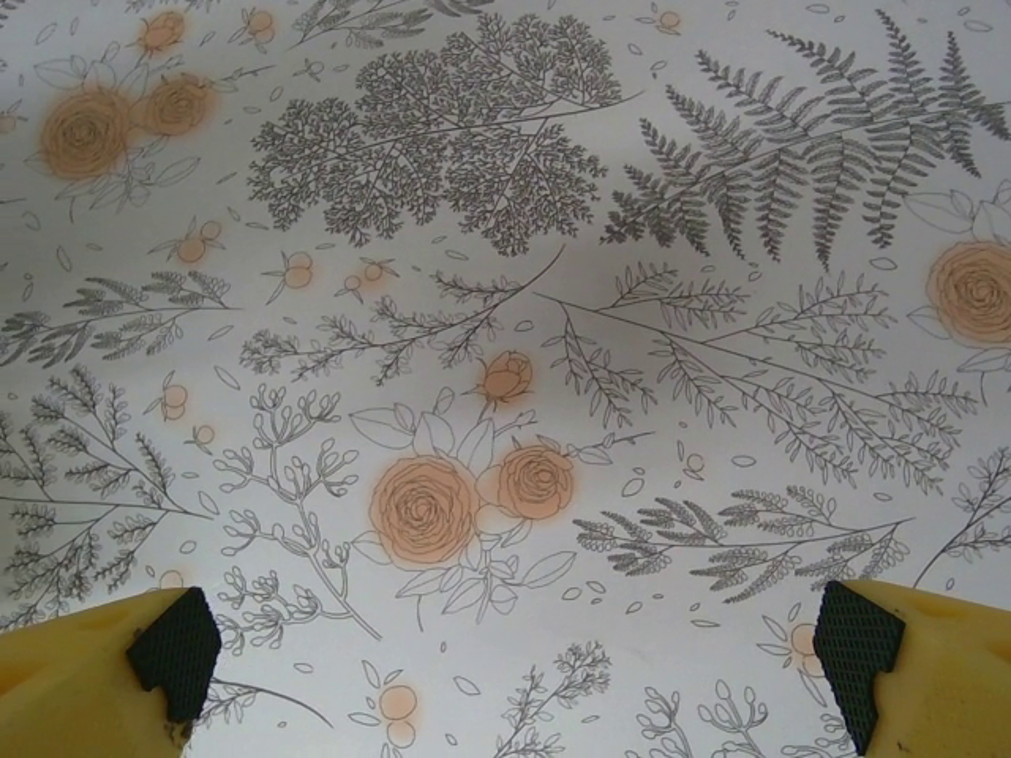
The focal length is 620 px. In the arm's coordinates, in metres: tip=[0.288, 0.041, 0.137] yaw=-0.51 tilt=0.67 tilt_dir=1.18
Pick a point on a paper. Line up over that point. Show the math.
Paper: at (503, 343)
Spot straight below the gripper: (548, 560)
Error right in the image ≈ -0.014 m
Error up in the image ≈ 0.079 m
Image right, in the arm's axes = (cos(yaw), sin(yaw)) = (cos(-0.51), sin(-0.51)) = (0.873, -0.488)
Image up, in the arm's axes = (-sin(yaw), cos(yaw)) = (0.488, 0.873)
Move = error right · image right + error up · image up = -0.014 · (0.873, -0.488) + 0.079 · (0.488, 0.873) = (0.026, 0.076) m
Target = tip + move = (0.288, 0.041) + (0.026, 0.076) = (0.314, 0.117) m
Distance to move = √(0.026² + 0.076²) = 0.080 m
Lined up to begin with (within 0.02 m)? 0.080 ≥ 0.02, so no
